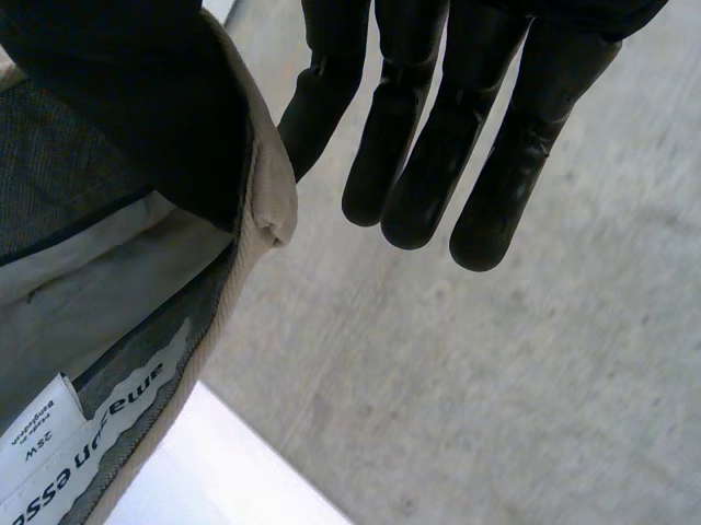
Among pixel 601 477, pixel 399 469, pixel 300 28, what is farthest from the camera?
pixel 300 28

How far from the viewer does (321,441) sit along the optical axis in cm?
67.1

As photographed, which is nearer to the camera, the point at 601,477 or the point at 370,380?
the point at 601,477

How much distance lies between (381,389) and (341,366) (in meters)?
0.075

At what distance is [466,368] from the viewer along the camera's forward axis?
591 millimetres

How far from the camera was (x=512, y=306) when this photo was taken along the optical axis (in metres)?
0.576

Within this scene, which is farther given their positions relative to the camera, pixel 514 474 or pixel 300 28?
pixel 300 28

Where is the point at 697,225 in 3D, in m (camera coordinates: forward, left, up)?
(0.498, -0.408, 0.039)

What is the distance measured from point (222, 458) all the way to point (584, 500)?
474 millimetres

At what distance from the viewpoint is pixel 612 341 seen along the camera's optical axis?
1.698ft

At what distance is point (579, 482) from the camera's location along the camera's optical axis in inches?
20.09

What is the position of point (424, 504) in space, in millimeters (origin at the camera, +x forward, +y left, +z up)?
(587, -106, -337)

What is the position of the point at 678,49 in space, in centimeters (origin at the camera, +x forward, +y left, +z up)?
(53.4, -41.4, 26.2)

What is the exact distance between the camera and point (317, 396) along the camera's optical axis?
68.7 centimetres

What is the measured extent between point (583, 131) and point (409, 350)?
1.253 ft

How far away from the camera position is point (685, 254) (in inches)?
19.64

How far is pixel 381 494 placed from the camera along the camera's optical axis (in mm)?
616

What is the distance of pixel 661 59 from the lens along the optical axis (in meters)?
0.541

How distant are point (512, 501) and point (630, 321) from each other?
10.56 inches

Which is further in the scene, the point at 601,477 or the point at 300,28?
the point at 300,28

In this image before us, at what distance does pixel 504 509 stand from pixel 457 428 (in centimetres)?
10.9

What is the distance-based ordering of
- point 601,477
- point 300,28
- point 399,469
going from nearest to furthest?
point 601,477, point 399,469, point 300,28

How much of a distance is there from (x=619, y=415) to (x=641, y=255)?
0.193 meters
